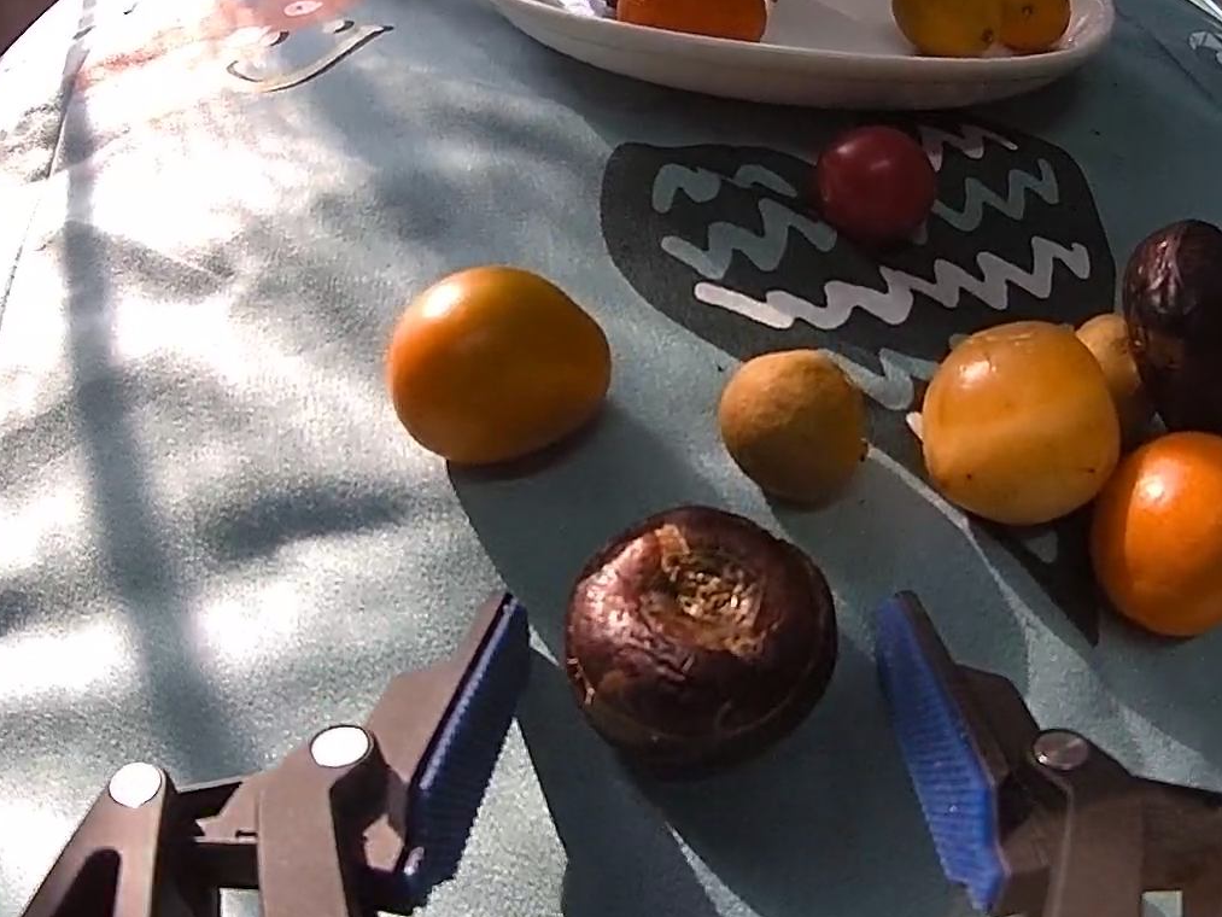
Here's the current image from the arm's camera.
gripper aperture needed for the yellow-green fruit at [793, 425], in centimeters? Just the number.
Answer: 2.8
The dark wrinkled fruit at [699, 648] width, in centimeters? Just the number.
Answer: 4.2
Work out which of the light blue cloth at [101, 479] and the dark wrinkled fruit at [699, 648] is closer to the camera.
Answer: dark wrinkled fruit
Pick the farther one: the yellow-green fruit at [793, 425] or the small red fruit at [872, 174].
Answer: small red fruit
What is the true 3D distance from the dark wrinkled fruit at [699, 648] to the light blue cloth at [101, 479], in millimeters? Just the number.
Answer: 148
